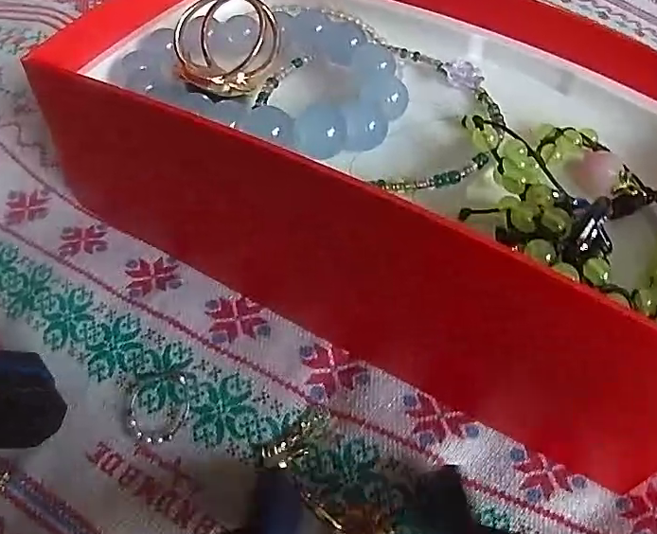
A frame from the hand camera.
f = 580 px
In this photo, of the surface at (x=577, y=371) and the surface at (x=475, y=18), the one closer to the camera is the surface at (x=577, y=371).
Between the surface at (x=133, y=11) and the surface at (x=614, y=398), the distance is 16 centimetres.
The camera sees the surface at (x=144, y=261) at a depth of 16 centimetres.
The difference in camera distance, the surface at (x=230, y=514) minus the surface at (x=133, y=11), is -4 centimetres.
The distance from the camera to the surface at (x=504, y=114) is 14 centimetres.
